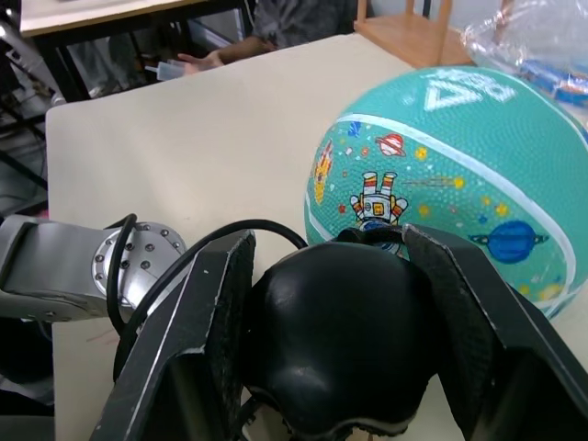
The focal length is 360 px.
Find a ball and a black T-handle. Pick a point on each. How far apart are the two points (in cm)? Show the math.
Ball: at (449, 184), depth ≈ 16.2 cm
Black T-handle: at (340, 340), depth ≈ 7.0 cm
Gap across the image ≈ 7.3 cm
Depth gap = 16.2 − 7.0 = 9.2 cm
Distance = √(gap across the image² + depth gap²) = √(7.3² + 9.2²) = 11.7 cm
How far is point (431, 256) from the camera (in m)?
0.081
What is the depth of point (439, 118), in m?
0.173
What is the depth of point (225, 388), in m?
0.066
